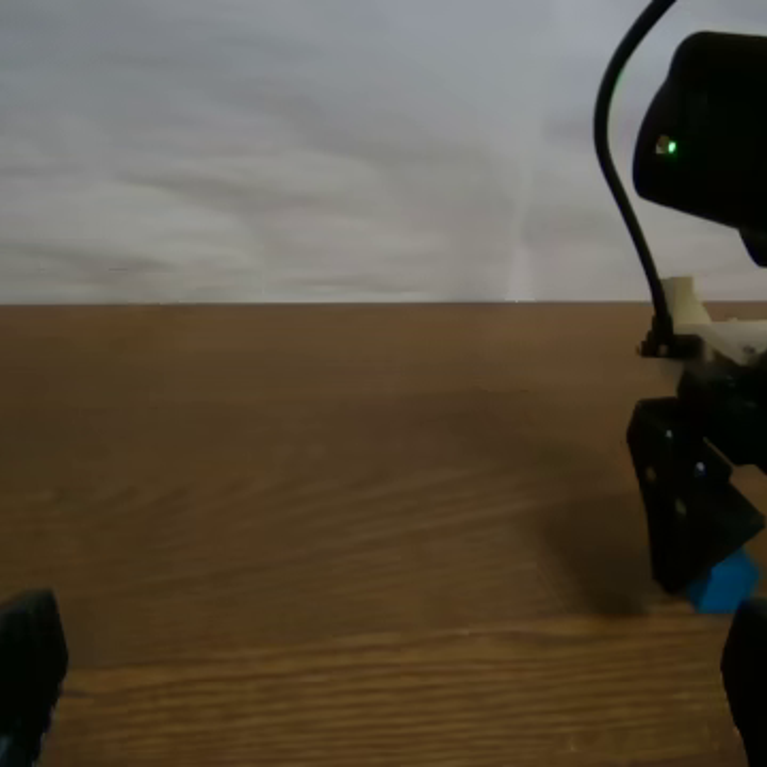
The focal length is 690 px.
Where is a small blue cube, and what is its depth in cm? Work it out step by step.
Location: (725, 586)
Endpoints: (698, 608), (756, 564)
Span in pixels = sqrt((756 - 698)^2 + (608 - 564)^2) = 73 px
Actual span ≈ 3.5 cm
Distance from the camera = focal length * actual span / span in pixels = 690 * 3.5 / 73 = 33.1 cm
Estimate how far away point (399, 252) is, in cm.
63.7
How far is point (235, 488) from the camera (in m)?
0.399
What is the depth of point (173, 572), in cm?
34.1
